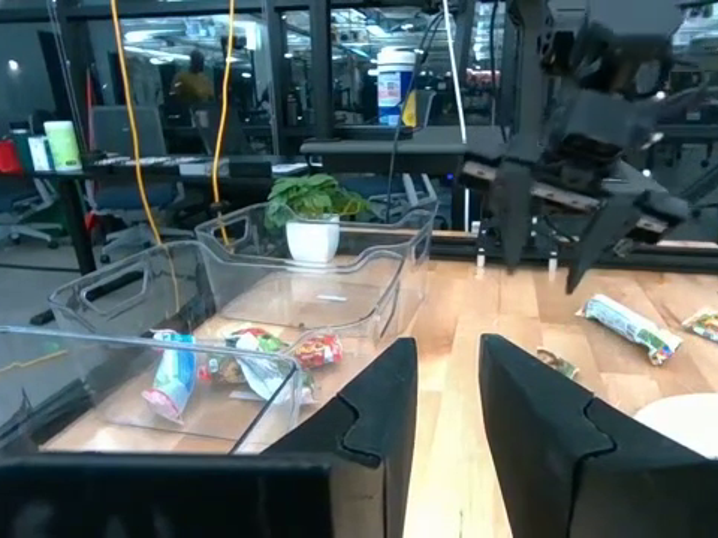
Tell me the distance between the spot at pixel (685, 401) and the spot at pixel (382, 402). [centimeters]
41.4 centimeters
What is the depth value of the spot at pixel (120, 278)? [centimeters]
46.3 centimeters
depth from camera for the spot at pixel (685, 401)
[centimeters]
37.5 centimeters
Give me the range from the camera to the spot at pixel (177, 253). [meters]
0.533 meters
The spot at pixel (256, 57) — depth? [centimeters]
367.6 centimeters
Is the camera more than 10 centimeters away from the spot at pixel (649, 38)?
yes
